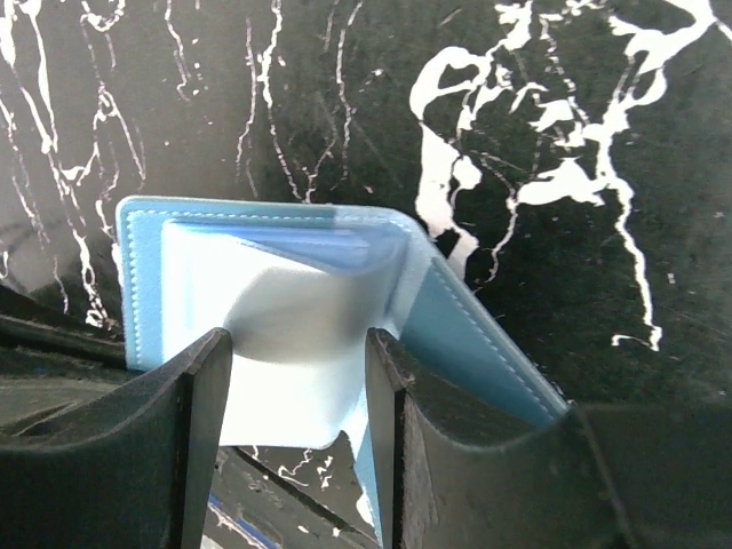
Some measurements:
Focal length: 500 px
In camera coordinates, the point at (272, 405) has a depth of 16 centimetres.
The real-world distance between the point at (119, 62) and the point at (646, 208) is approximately 18 centimetres.
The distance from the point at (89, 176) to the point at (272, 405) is 15 centimetres.
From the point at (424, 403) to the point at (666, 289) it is 7 centimetres.
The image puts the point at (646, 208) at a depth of 12 centimetres.
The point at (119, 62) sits 18 centimetres from the camera.
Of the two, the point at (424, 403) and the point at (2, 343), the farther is the point at (2, 343).
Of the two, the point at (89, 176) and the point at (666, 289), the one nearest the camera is the point at (666, 289).
